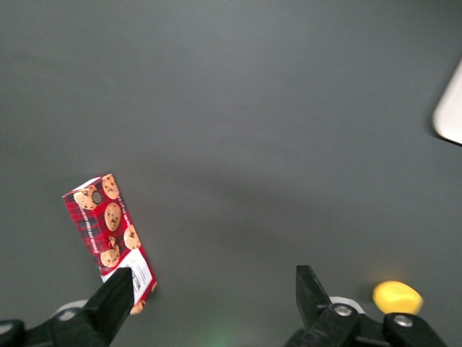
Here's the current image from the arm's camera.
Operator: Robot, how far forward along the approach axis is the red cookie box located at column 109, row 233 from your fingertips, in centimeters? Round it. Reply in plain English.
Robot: The approach-axis offset between the TCP and the red cookie box located at column 109, row 233 is 30 cm.
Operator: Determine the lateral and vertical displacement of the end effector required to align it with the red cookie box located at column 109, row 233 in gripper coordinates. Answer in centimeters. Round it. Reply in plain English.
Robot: The in-plane displacement from the gripper axis to the red cookie box located at column 109, row 233 amounts to 20 cm to the left and 9 cm down.
